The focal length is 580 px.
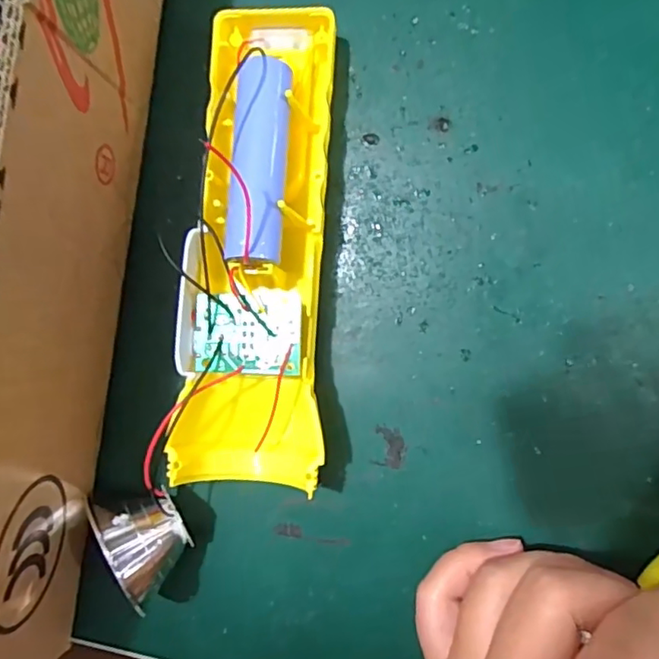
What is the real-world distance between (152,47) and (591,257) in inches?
6.87

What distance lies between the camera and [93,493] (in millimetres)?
216

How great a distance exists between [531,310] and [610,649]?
106 mm

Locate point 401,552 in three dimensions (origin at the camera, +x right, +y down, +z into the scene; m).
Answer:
(0.026, 0.081, 0.208)

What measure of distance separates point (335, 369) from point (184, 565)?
9.4 centimetres

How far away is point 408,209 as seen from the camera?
0.690 ft

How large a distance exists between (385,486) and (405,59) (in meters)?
0.155

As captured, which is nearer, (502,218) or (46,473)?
(46,473)

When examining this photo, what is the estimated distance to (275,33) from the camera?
0.212 metres

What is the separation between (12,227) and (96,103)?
56 mm

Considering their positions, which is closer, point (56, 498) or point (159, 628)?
point (56, 498)

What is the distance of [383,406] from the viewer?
0.689ft

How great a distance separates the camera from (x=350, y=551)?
211 mm

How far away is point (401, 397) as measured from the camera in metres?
0.209

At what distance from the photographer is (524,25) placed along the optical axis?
20.3cm

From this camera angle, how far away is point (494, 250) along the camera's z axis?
0.205 meters

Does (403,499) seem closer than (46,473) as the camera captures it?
No

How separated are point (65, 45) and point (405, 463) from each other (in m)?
0.169

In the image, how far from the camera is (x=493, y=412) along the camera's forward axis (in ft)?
0.669

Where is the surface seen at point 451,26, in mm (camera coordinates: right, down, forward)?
(44, -109, 207)

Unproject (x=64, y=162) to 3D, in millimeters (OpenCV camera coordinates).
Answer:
(-76, -48, 168)
